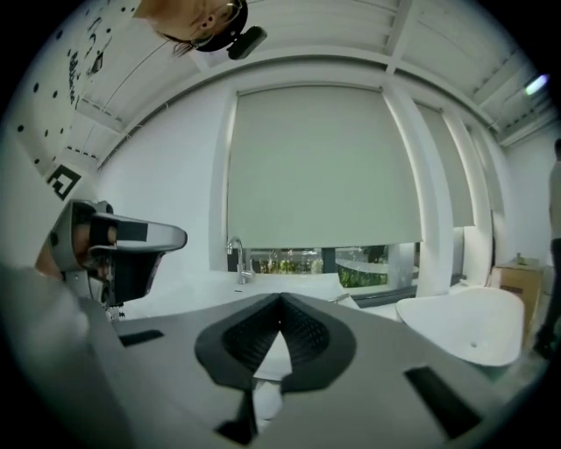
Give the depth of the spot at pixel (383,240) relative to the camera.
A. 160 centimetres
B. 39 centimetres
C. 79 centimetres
C
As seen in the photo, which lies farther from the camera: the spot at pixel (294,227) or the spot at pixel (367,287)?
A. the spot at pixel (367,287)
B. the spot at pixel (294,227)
A
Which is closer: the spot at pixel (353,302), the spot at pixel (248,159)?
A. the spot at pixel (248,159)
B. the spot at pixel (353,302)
B
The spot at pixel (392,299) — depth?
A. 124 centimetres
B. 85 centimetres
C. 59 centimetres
B
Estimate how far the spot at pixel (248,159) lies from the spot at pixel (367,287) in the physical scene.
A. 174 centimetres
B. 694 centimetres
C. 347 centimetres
A
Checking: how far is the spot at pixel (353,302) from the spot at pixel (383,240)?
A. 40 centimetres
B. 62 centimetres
B
